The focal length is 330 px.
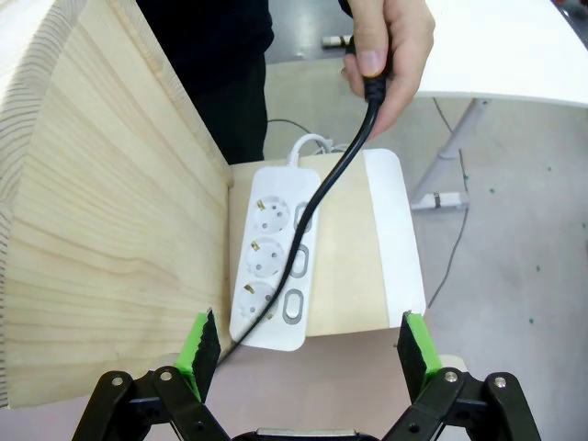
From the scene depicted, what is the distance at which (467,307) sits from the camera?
121.1cm

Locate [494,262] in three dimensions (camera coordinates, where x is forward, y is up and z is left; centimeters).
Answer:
(124.8, -14.6, -85.7)

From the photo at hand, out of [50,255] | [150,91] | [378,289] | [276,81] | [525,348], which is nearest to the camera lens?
[50,255]

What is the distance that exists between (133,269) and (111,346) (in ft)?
0.147

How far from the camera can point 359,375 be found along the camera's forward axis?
1.156ft

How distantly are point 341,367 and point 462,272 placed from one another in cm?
110.0

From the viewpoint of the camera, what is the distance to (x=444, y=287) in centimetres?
124.6

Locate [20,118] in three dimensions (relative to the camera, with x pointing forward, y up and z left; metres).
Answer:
(0.080, 0.036, 0.091)

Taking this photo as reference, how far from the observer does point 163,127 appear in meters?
0.202

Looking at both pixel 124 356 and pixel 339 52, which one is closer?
pixel 124 356

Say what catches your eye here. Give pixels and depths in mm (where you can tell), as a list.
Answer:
- shelf wall [92,202]: 127 mm
- white power strip [276,257]: 309 mm
- cable [334,175]

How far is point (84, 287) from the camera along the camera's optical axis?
116 mm

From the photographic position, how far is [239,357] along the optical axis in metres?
0.369

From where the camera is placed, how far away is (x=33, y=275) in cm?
8.7

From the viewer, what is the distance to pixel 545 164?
1363 mm

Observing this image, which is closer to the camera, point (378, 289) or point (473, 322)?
point (378, 289)

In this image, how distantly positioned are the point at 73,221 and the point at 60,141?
0.033m

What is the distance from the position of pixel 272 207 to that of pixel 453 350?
3.891ft
